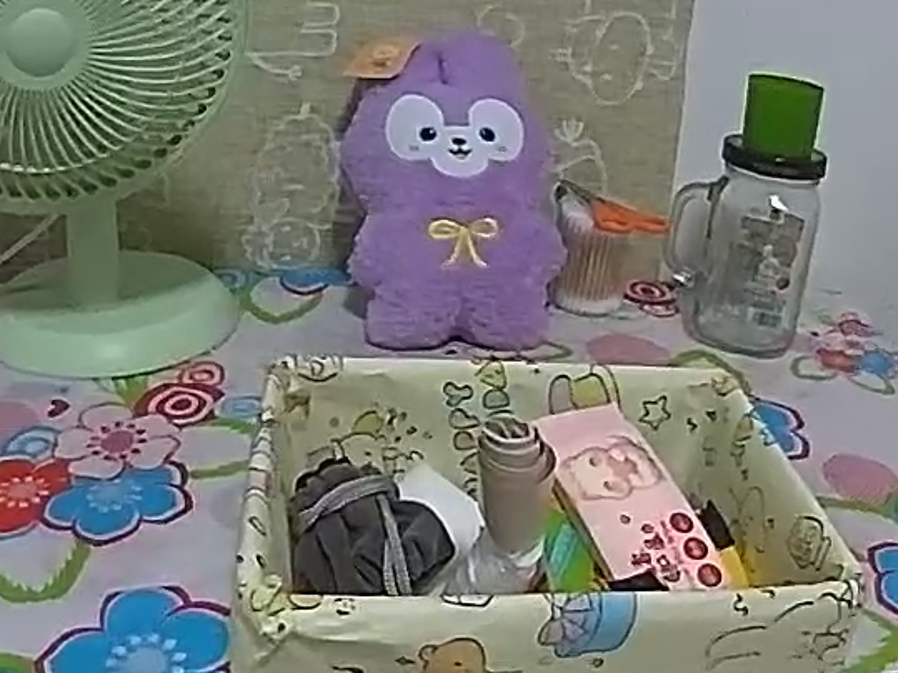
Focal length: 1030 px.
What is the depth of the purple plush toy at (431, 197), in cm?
68.7
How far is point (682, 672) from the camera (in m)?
0.30
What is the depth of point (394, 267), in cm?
65.0
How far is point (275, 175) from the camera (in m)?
0.76
